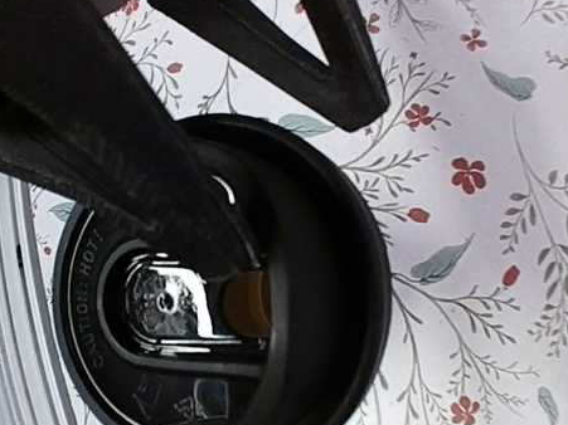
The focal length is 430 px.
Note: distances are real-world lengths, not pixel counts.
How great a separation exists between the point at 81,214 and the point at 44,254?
0.686 feet

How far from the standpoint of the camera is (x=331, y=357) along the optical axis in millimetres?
84

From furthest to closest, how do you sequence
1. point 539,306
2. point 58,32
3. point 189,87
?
point 189,87 > point 539,306 > point 58,32

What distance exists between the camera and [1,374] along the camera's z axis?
280mm

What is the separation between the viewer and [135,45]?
0.880 ft

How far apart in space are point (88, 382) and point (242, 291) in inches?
2.00

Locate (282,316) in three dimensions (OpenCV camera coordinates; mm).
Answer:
(0, 18, 75)

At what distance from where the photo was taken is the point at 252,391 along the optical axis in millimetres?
80

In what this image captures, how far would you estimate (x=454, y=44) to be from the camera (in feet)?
0.619

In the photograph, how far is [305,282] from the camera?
0.080m

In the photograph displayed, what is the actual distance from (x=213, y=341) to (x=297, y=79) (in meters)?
0.070

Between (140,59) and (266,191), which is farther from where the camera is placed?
(140,59)

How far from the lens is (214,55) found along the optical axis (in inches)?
9.45

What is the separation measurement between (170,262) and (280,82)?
57 millimetres

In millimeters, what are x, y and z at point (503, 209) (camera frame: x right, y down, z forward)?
(96, -2, 171)

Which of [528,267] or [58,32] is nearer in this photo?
[58,32]

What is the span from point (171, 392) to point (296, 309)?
0.038 metres

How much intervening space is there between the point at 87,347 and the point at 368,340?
0.070m

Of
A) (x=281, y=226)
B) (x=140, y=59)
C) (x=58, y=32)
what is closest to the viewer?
(x=58, y=32)

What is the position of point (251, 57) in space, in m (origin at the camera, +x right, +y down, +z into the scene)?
(-0.009, -0.044, 0.115)

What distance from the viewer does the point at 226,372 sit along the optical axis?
3.28 inches

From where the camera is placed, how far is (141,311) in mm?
96

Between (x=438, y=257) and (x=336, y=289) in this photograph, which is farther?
(x=438, y=257)
